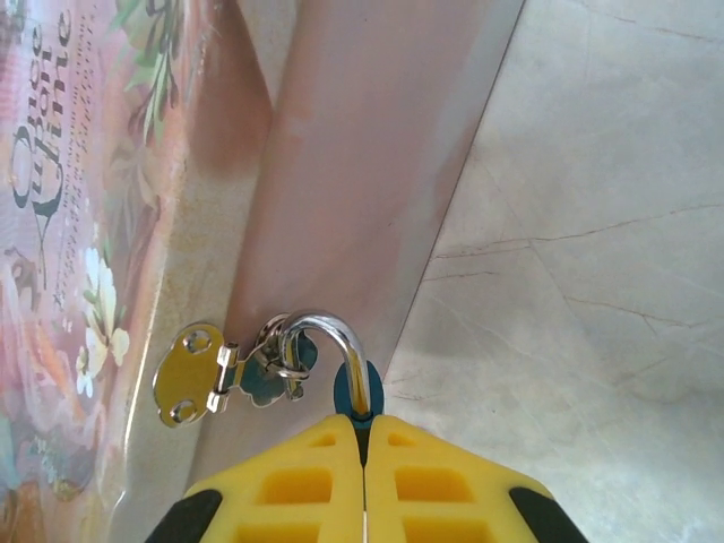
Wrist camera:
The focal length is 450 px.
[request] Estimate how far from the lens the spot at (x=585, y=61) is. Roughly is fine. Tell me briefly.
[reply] About 4 inches from the camera.
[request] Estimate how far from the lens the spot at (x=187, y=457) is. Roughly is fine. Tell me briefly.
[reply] About 4 inches from the camera.
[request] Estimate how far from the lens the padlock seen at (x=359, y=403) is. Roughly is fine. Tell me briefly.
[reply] About 4 inches from the camera.
